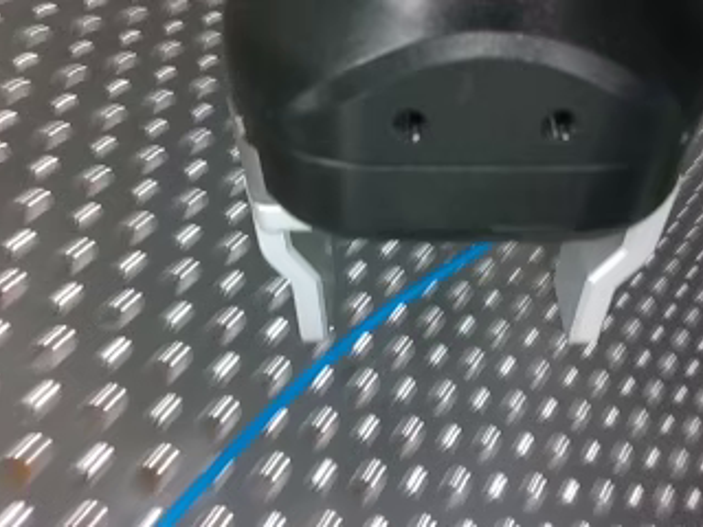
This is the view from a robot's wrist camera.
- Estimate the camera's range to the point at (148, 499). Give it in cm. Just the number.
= 15.8
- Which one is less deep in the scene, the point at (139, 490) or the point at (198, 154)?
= point at (139, 490)
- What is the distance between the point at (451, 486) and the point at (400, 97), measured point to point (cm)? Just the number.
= 14.5
